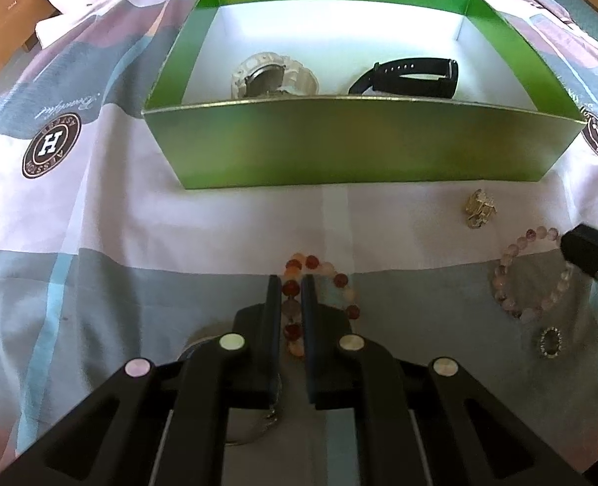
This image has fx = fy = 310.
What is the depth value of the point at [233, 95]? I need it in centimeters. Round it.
approximately 19 cm
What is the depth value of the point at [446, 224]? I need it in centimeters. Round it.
approximately 18 cm
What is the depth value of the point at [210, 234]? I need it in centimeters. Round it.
approximately 18 cm
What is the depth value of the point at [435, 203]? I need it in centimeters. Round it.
approximately 18 cm
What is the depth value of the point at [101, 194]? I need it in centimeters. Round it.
approximately 17 cm
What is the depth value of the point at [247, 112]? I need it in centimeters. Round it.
approximately 13 cm
